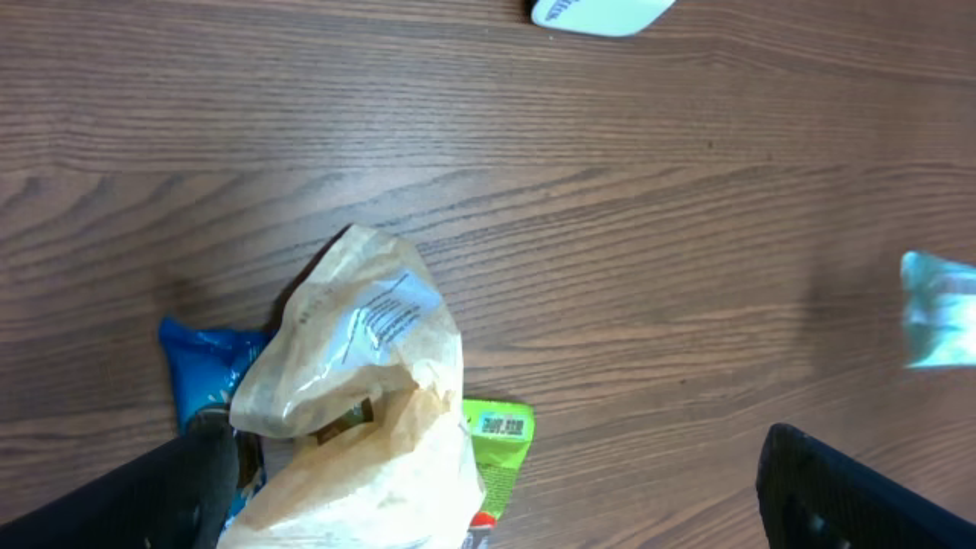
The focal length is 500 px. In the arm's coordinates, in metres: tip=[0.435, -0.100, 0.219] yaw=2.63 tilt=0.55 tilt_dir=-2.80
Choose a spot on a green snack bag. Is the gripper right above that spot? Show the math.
Green snack bag: pixel (499, 420)
Going straight down, the gripper lands at: (361, 323)
Offset right in the image ≈ 0.093 m
Offset up in the image ≈ -0.074 m
Image right, in the arm's axes = (cos(yaw), sin(yaw)) = (cos(2.63), sin(2.63)) = (-0.872, 0.490)
Image up, in the arm's axes = (-sin(yaw), cos(yaw)) = (-0.490, -0.872)
Move = offset right × image right + offset up × image up = 0.093 × (-0.872, 0.490) + (-0.074) × (-0.490, -0.872) = (-0.045, 0.110) m
Target = tip + move = (0.435, -0.100) + (-0.045, 0.110) = (0.390, 0.010) m
Distance to move = √((-0.045)² + 0.110²) = 0.119 m
Lined up (within 0.02 m)? 0.119 ≥ 0.02, so no
